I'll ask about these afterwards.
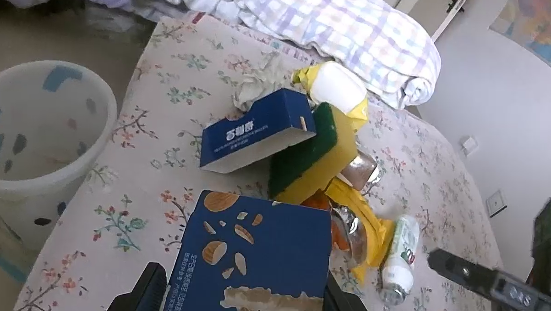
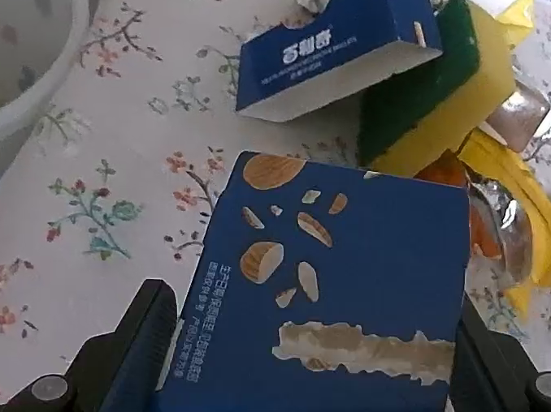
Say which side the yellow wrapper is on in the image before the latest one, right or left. Right.
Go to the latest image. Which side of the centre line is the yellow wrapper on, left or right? Right.
